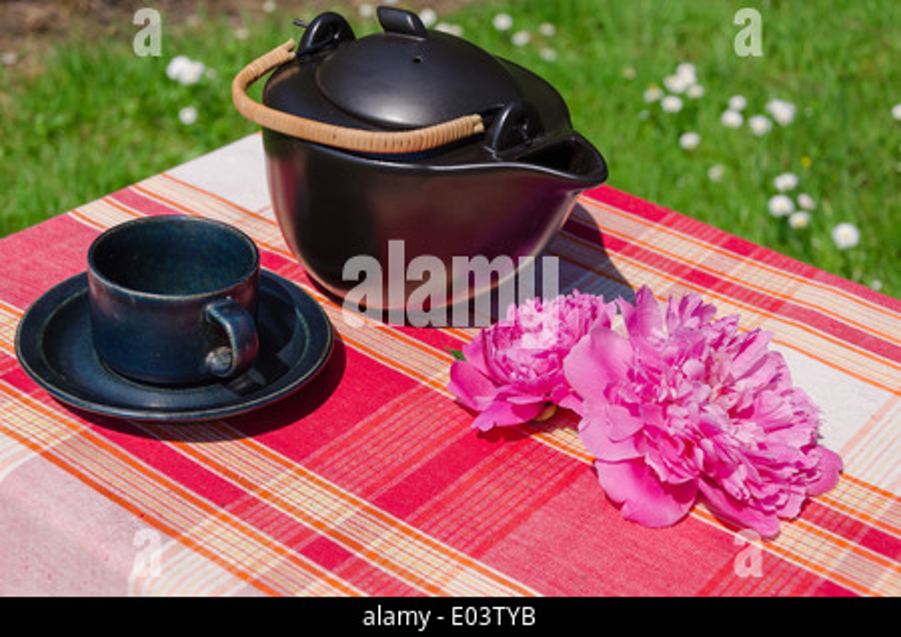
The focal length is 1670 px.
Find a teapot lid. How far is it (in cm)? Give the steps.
Position in the image: (403, 79)
Edges: (279, 71), (555, 91)
Size in pixels = sqrt((555 - 279)^2 + (91 - 71)^2) = 277 px
Real size ≈ 14.2 cm
Depth = focal length * real size / size in pixels = 1670 * 14.2 / 277 = 85.6 cm
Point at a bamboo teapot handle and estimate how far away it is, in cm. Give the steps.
Position in the image: (339, 131)
Edges: (233, 91), (483, 131)
Size in pixels = sqrt((483 - 233)^2 + (131 - 91)^2) = 253 px
Real size ≈ 12.5 cm
Depth = focal length * real size / size in pixels = 1670 * 12.5 / 253 = 82.5 cm
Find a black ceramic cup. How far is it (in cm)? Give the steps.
Position in the image: (175, 299)
Edges: (89, 261), (257, 337)
Size in pixels = sqrt((257 - 89)^2 + (337 - 261)^2) = 184 px
Real size ≈ 8.9 cm
Depth = focal length * real size / size in pixels = 1670 * 8.9 / 184 = 80.8 cm
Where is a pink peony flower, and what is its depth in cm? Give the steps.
Position in the image: (695, 417)
Edges: (581, 341), (817, 493)
Size in pixels = sqrt((817 - 581)^2 + (493 - 341)^2) = 281 px
Real size ≈ 13.5 cm
Depth = focal length * real size / size in pixels = 1670 * 13.5 / 281 = 80.2 cm
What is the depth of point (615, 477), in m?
0.803
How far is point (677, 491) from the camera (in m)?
0.803
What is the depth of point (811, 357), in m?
0.929
